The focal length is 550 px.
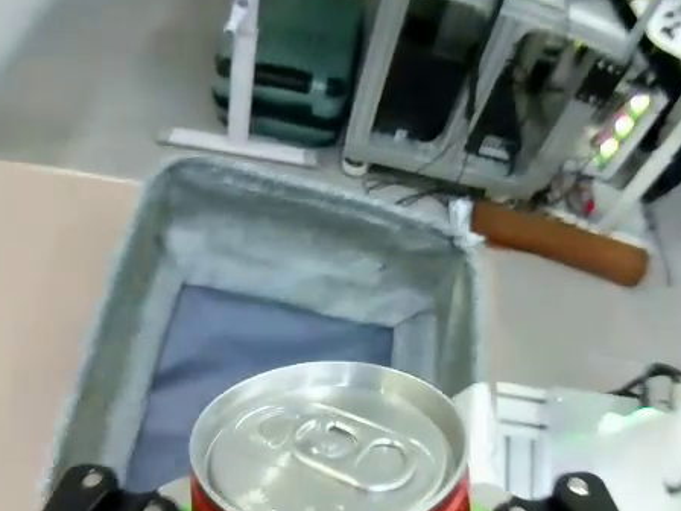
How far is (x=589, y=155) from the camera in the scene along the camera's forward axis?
1802 mm

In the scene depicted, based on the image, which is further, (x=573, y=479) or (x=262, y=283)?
(x=262, y=283)

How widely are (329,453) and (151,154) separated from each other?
5.218 feet

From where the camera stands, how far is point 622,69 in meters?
1.234

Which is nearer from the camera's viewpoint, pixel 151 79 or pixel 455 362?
pixel 455 362

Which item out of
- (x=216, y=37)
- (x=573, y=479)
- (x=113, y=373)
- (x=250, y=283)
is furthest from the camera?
(x=216, y=37)

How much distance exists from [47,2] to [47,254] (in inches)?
81.83

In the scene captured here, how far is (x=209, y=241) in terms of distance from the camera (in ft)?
1.259

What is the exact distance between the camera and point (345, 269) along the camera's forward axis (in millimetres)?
401

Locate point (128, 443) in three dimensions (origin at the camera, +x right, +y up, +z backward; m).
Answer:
(-0.134, -0.118, -0.317)

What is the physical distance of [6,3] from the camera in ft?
5.282

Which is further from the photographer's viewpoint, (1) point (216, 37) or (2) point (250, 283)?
(1) point (216, 37)

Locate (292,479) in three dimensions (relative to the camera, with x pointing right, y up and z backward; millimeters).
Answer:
(-8, -41, -96)

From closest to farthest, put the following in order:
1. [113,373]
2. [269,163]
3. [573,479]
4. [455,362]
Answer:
[573,479] → [113,373] → [455,362] → [269,163]

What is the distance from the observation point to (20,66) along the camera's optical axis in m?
1.661

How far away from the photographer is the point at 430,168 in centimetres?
162.2

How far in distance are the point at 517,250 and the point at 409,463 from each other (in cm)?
168.8

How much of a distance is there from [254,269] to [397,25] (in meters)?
1.058

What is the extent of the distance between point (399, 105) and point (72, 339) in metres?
1.359

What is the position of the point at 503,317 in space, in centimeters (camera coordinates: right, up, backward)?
(47.8, -17.3, -155.5)

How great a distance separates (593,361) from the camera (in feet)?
5.035

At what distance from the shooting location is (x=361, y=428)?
0.109 metres

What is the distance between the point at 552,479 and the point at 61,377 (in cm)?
47.0
